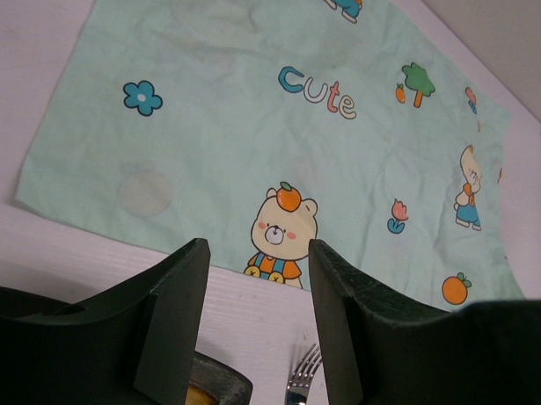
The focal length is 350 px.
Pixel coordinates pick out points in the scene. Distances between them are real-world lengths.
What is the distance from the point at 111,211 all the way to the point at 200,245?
11.8 cm

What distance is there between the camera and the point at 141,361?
2.89 inches

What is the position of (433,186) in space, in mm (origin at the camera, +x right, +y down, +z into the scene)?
(199, -19, 420)

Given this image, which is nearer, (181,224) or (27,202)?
(27,202)

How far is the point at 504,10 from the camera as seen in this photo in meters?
0.443

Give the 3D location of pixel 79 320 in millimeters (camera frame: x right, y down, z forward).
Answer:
(-35, 21, 61)

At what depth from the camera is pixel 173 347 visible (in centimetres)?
9.8

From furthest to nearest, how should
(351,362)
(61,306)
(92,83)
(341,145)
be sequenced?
(341,145) → (92,83) → (61,306) → (351,362)

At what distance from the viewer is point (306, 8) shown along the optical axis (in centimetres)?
33.8

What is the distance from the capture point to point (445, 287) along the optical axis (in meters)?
0.418

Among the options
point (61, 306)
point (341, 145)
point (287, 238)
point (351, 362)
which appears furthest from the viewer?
point (341, 145)

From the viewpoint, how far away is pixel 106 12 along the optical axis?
0.236 metres

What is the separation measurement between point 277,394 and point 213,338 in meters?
0.079

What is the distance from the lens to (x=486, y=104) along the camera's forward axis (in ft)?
1.700

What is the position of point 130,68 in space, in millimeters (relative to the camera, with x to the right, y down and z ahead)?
(-98, -94, 241)

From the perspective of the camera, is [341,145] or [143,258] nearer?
[143,258]

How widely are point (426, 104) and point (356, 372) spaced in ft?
1.415

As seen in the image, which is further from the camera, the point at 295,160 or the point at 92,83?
the point at 295,160

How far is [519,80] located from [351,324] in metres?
0.643

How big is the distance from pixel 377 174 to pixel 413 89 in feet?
0.438

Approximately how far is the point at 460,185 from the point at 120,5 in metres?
0.432

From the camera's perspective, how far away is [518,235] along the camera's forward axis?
0.542 metres

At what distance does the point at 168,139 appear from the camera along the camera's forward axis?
0.250 metres
